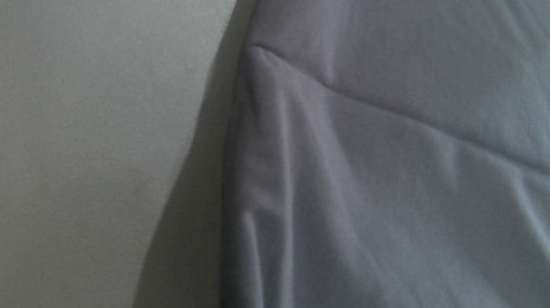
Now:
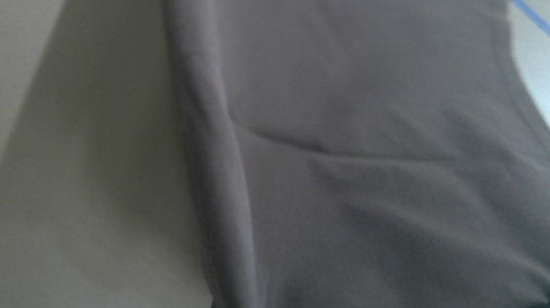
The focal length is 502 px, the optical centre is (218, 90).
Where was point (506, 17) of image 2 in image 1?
out of view
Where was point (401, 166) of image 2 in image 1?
out of view
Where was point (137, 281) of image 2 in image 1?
out of view
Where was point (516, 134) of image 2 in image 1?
out of view
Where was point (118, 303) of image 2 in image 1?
out of view
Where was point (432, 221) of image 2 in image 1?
out of view
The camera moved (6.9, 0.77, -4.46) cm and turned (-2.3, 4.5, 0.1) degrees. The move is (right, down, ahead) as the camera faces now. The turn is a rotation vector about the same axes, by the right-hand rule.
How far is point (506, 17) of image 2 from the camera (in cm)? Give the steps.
Match in image 1: out of view, so can't triangulate
Depth ≈ 40.8 cm
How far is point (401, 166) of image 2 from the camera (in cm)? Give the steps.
Match in image 1: out of view, so can't triangulate
Depth ≈ 28.7 cm
